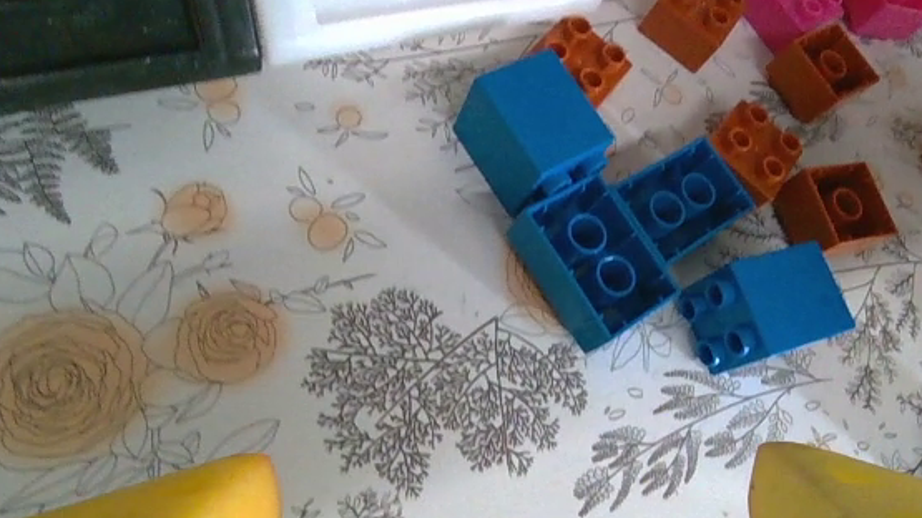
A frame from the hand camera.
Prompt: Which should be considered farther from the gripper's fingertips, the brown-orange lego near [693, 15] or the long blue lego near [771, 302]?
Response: brown-orange lego

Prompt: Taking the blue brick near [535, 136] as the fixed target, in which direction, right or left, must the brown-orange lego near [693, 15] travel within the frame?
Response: left

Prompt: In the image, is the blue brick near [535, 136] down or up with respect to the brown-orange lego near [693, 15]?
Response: down

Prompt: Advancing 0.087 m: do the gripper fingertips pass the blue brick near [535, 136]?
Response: no

